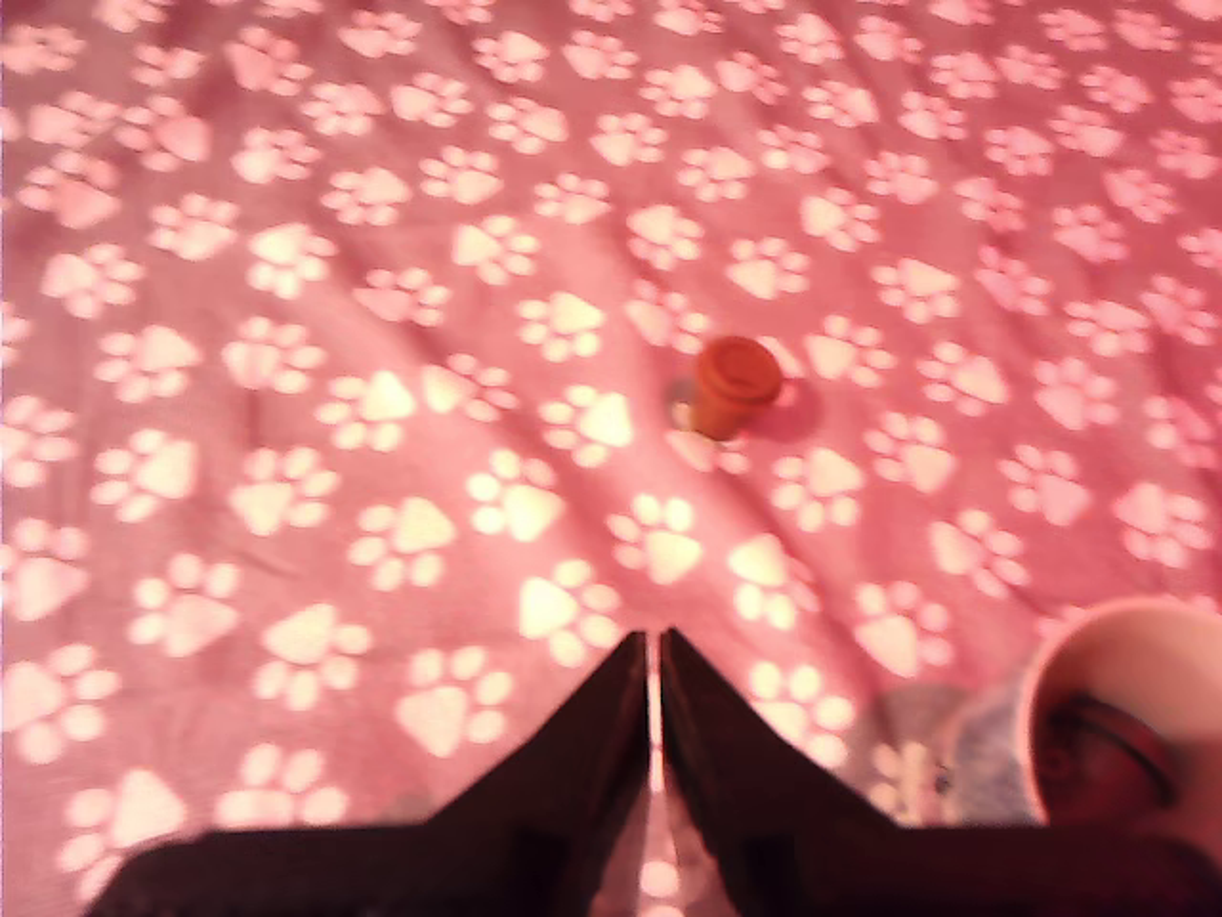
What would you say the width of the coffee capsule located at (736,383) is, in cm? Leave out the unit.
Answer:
3.5
